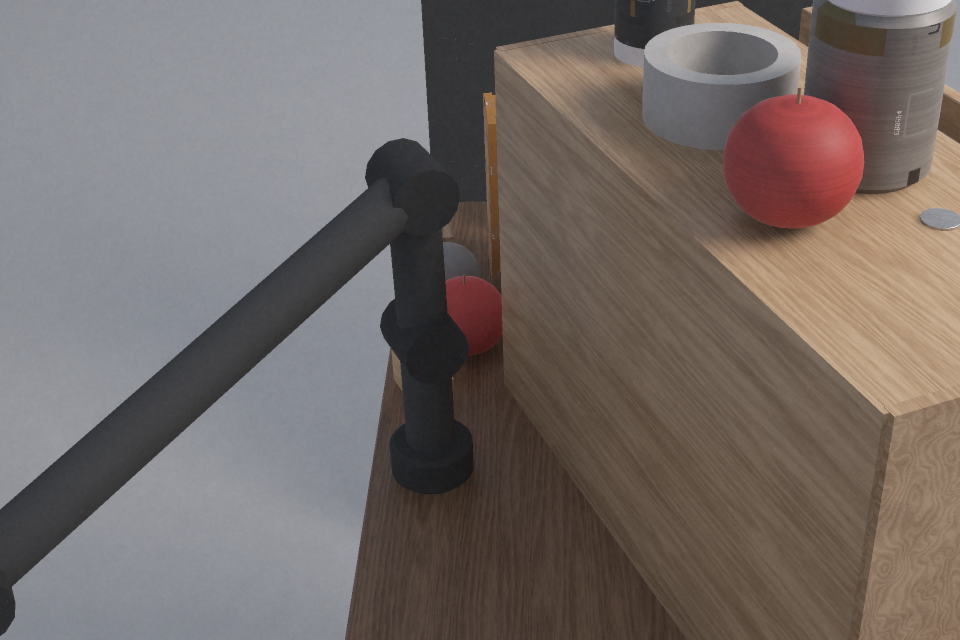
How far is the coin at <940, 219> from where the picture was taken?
86.3cm
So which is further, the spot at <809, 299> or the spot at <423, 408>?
the spot at <423, 408>
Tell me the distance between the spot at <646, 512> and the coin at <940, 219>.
31.1cm
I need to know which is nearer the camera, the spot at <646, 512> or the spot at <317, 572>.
the spot at <646, 512>
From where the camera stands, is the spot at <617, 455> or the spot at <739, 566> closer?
the spot at <739, 566>
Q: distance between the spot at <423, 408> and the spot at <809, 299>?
41.3cm
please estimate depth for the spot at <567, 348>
111.2cm
